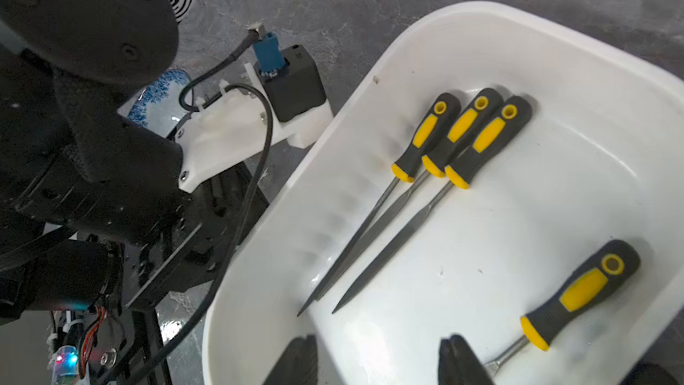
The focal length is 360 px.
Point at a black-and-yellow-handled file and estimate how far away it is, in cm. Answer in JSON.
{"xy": [610, 266], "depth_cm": 16.5}
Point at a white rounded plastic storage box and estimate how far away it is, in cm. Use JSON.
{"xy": [620, 164], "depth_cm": 18.3}
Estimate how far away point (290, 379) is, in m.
0.076
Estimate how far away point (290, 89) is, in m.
0.197
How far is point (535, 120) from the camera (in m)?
0.214
